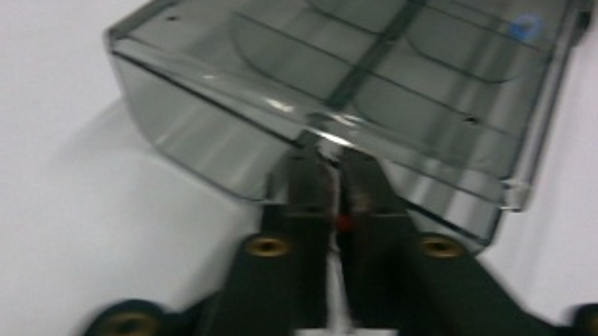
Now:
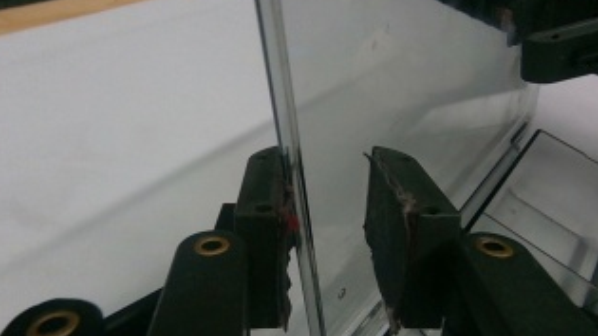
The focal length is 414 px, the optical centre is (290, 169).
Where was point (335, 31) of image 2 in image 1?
out of view
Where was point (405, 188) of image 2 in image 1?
on the gripper
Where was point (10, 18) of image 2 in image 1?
out of view
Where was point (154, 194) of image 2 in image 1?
out of view
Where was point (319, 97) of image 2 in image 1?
out of view
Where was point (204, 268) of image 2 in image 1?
on the gripper
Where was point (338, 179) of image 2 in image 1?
out of view
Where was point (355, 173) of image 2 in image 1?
out of view
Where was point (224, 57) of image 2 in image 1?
out of view
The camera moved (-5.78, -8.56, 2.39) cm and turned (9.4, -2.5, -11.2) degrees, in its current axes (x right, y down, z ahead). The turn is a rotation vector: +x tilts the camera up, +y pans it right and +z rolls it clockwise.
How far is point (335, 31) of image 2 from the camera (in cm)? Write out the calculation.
Match in image 1: out of view, so can't triangulate
Depth ≈ 9.0 cm
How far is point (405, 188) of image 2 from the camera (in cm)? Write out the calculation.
Match in image 1: it moves with the camera, so can't triangulate
Depth ≈ 8.1 cm
